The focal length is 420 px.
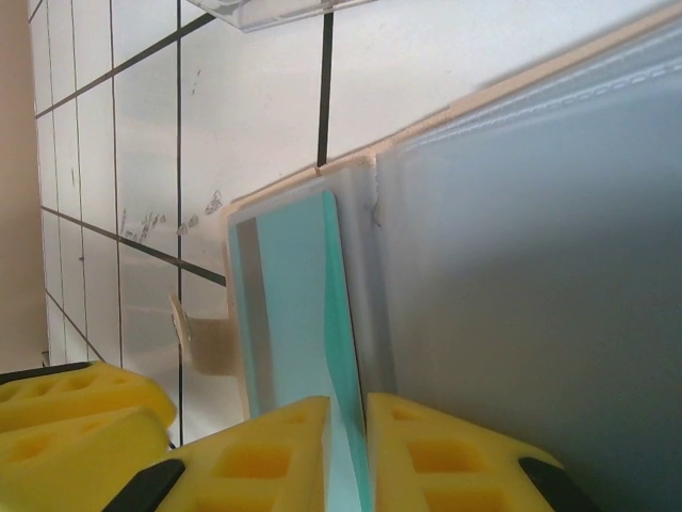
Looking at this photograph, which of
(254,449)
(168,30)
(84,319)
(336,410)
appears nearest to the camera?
(254,449)

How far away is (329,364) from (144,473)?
0.054 metres

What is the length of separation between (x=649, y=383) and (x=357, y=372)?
0.190 ft

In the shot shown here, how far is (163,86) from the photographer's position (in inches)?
7.71

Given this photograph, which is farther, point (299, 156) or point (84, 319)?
point (84, 319)

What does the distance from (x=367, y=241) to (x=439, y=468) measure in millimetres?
50

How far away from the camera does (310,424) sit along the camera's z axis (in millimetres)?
75

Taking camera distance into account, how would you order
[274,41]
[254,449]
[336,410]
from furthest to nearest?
[274,41]
[336,410]
[254,449]

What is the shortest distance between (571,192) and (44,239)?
574 millimetres

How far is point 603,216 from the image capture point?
0.067 metres

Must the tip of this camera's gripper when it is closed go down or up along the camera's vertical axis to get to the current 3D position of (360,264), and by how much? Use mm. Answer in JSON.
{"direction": "up", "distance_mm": 34}

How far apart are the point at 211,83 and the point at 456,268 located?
125mm

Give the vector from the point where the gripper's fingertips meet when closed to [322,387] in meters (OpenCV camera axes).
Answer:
(-0.007, -0.001, 0.018)

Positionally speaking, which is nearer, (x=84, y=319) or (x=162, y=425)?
(x=162, y=425)

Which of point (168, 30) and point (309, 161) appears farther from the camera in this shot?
point (168, 30)

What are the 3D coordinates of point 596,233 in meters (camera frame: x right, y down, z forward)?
(0.041, -0.004, 0.067)

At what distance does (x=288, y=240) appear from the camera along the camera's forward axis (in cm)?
11.8

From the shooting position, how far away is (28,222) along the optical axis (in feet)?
1.656

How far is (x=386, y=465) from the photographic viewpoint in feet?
0.204

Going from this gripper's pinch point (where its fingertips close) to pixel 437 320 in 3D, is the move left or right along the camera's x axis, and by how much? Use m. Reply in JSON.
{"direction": "right", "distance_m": 0.019}

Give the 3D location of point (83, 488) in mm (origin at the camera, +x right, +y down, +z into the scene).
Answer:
(-63, 55, 102)

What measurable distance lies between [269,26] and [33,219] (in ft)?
1.691

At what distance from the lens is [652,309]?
2.44 inches

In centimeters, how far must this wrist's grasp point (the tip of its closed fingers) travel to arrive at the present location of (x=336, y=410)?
1.5

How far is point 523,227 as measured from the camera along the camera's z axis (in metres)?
0.077

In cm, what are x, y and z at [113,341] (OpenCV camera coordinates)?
(-15.9, 5.7, 29.3)

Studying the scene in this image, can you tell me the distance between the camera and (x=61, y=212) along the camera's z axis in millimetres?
403
